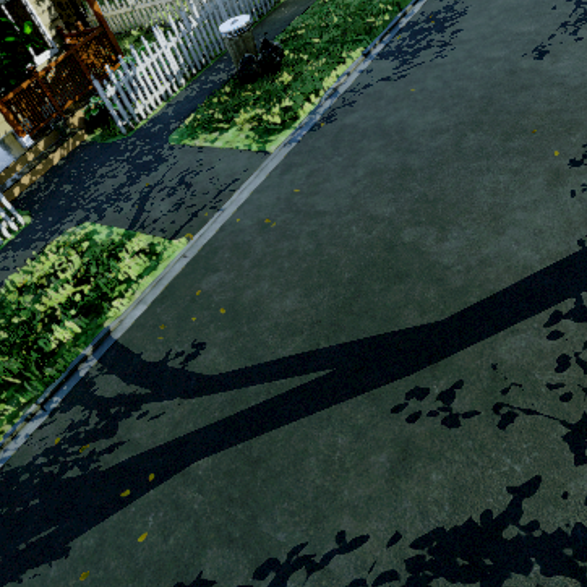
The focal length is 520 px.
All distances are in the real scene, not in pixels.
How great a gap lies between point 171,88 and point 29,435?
8946 millimetres

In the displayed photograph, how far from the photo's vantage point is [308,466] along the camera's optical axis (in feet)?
14.2

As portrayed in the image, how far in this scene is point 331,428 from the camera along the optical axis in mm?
4555

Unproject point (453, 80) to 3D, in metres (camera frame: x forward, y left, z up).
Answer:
(8.61, -2.44, 3.17)

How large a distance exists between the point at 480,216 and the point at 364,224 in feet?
4.49

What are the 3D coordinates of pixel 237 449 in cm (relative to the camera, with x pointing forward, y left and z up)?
(472, 53, -149)

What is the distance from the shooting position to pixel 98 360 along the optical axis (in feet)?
21.2

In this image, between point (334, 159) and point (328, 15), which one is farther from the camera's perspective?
point (328, 15)

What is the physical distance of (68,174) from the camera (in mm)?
10986

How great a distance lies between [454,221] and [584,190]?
1328 millimetres

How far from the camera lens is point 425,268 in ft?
18.7

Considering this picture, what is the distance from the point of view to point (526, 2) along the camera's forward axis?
973 centimetres

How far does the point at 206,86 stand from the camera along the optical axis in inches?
470

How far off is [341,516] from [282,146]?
6573 mm

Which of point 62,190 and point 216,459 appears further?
point 62,190

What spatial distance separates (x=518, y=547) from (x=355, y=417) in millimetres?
1672

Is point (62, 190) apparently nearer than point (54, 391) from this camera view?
No

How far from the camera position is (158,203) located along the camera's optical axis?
29.0 ft

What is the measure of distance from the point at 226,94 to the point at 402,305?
7.47 meters

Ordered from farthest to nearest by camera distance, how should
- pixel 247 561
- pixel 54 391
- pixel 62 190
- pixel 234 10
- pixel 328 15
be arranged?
pixel 234 10 → pixel 328 15 → pixel 62 190 → pixel 54 391 → pixel 247 561

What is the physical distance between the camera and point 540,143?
6662mm

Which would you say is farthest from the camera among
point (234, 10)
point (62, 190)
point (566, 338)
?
point (234, 10)

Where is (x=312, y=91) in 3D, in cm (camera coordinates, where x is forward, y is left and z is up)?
(1014, -33, 357)
